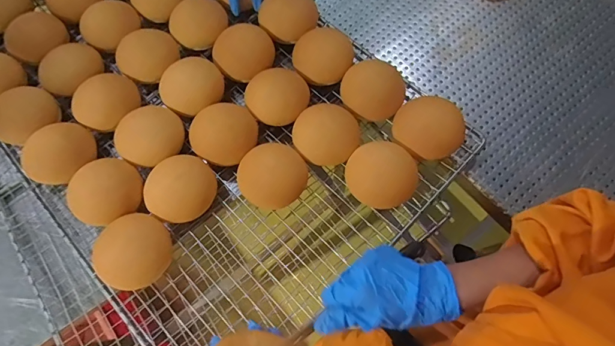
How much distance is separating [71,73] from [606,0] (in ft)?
3.063

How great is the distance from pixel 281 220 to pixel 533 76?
1.583ft

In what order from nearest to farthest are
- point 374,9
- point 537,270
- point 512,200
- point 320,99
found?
point 537,270 < point 512,200 < point 320,99 < point 374,9

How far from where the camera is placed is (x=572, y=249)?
0.341 m

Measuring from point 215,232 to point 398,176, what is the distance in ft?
0.886

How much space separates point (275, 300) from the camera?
0.496 m

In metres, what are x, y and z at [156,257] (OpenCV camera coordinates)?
(-0.205, 0.115, 0.507)

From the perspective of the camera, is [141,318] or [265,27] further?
[265,27]

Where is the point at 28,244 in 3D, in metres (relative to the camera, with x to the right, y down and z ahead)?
(-0.408, 0.105, 0.549)

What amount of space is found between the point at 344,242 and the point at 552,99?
16.53 inches

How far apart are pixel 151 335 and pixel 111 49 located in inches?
18.08

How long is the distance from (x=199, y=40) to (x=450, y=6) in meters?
0.455

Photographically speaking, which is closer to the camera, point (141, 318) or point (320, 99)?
point (141, 318)

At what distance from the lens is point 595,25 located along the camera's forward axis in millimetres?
650

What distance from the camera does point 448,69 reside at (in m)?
0.641

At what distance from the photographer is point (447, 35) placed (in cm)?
66.6

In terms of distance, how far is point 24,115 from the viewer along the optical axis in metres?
0.568

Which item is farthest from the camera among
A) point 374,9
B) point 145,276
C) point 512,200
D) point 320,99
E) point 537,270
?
point 374,9

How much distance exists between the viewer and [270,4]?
23.96 inches

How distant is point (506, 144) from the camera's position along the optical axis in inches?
23.02

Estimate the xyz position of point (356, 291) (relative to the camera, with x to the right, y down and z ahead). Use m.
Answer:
(0.045, 0.110, 0.346)

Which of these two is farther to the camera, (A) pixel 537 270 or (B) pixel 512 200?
(B) pixel 512 200

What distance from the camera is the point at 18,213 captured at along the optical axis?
0.569 m
